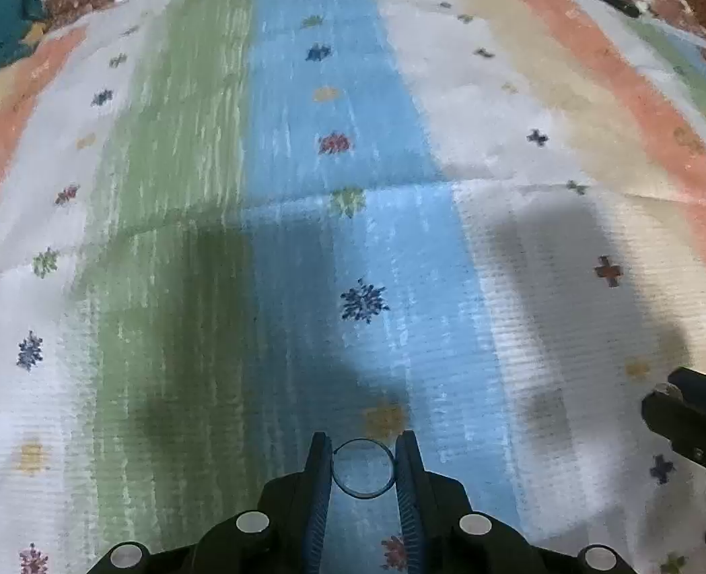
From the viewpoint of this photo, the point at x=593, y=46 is 354 mm away.
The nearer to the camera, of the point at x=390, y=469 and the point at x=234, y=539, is the point at x=234, y=539.
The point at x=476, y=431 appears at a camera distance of 170 mm.
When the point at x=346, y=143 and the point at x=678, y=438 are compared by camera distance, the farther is the point at x=346, y=143.
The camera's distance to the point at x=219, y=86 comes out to 282 mm.
